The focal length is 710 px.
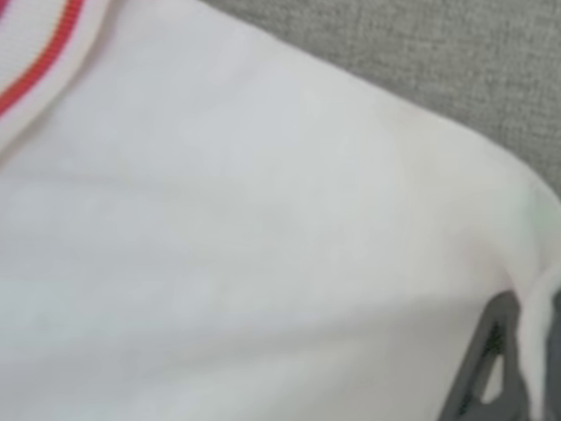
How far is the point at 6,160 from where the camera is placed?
136 mm

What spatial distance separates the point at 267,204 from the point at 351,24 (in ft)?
0.127

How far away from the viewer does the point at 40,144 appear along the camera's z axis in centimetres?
13.6

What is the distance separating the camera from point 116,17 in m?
0.141

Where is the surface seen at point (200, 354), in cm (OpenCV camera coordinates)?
(-1.2, 2.4, 12.3)

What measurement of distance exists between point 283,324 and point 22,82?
0.060 meters

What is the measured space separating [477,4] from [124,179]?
0.234 feet

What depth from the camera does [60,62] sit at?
0.137 meters

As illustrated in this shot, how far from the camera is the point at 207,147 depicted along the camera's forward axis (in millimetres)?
131

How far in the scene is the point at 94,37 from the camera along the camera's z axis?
0.454 feet

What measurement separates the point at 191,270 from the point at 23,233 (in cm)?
2.7

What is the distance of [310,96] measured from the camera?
130 millimetres

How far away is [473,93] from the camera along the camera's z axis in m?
0.130

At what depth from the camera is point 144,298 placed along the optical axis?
0.412ft

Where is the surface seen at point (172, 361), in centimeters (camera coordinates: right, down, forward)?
(-1.7, 2.5, 12.4)

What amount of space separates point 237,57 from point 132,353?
0.177ft

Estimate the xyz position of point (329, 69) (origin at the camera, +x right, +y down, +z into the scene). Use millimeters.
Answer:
(9, -25, 131)
